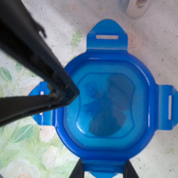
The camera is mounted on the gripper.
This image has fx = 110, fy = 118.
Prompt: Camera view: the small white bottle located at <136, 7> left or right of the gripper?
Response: Right

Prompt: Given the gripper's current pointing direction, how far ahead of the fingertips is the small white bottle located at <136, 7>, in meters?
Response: 0.220 m

